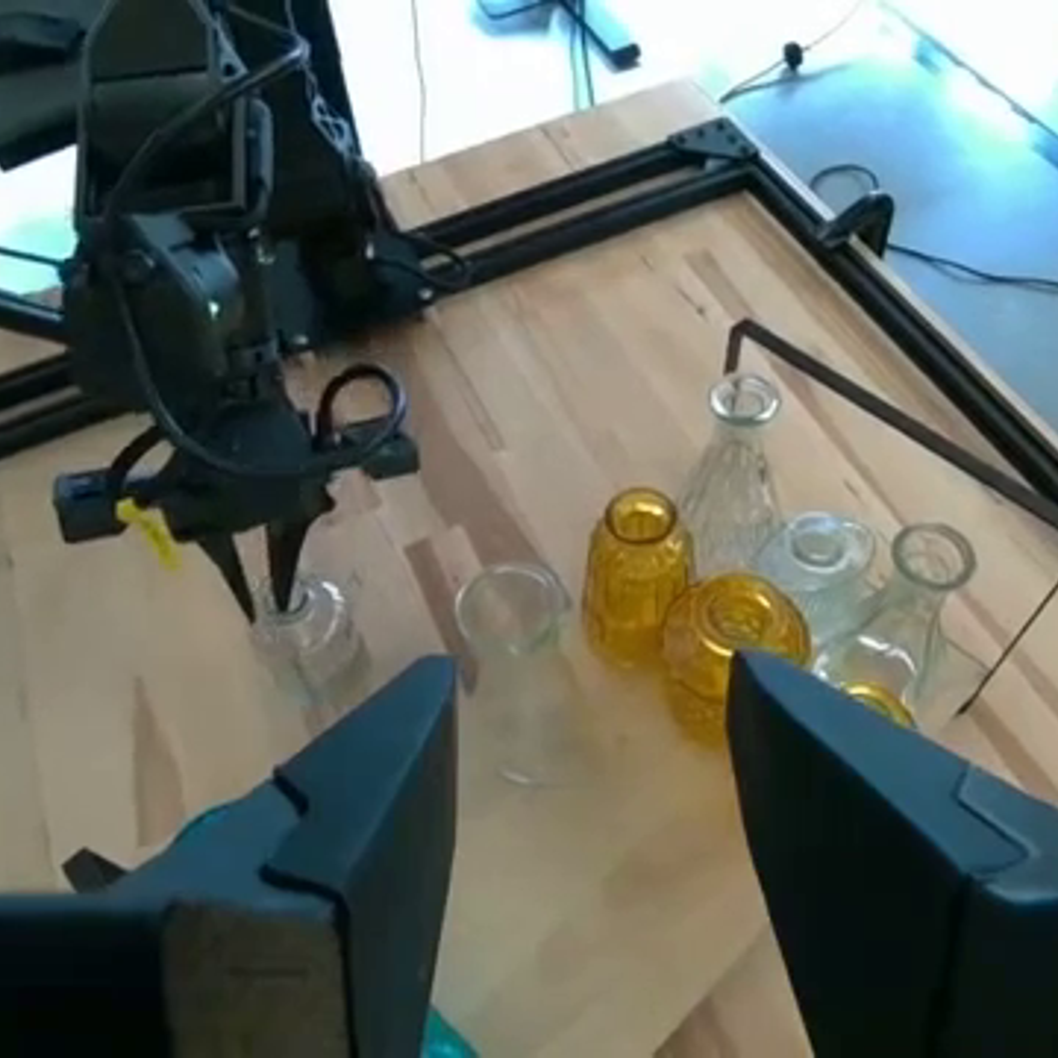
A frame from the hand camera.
width of the amber vase at pixel column 642, row 548 in scene (centimetres) = 5.3
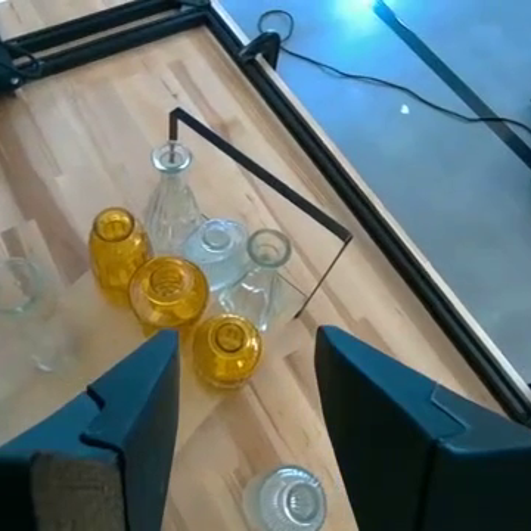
width of the yellow vase at pixel column 121, row 250 in scene (centimetres) = 5.0
